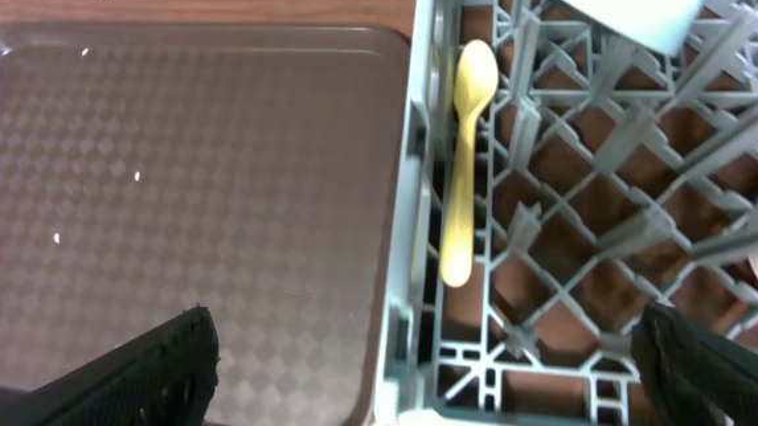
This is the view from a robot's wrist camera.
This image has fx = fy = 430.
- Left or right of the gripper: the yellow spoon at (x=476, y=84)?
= right
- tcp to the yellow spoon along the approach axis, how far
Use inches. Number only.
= 8.3
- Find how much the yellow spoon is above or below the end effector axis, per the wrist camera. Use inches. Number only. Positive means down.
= -0.6
